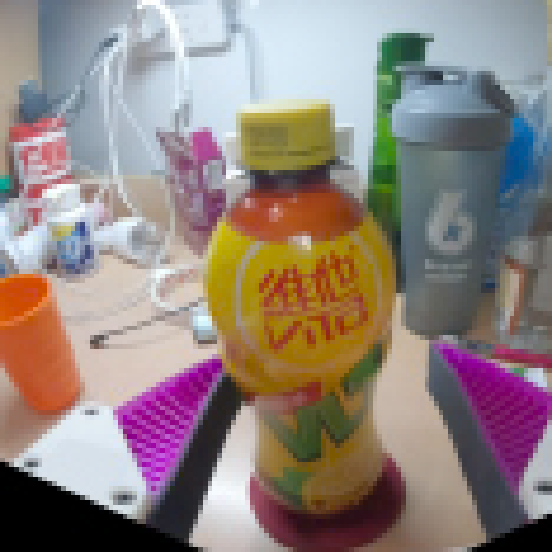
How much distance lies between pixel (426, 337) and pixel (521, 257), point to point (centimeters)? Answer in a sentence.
Pixel (521, 257) lies at a distance from pixel (426, 337) of about 11.0 cm.

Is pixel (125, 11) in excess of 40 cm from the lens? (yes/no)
yes

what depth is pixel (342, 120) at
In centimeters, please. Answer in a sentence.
The z-distance from the camera to pixel (342, 120) is 55.6 cm.

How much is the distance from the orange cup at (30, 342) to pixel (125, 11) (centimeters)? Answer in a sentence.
Going straight from the orange cup at (30, 342) to pixel (125, 11) covers 58.7 cm.

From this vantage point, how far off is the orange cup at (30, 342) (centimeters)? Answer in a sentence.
The z-distance from the camera to the orange cup at (30, 342) is 24.9 cm.

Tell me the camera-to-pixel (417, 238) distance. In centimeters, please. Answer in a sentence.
The estimated depth of pixel (417, 238) from the camera is 29.6 cm.

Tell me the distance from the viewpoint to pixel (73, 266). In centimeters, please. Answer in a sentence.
Along the camera's viewing axis, pixel (73, 266) is 46.5 cm out.

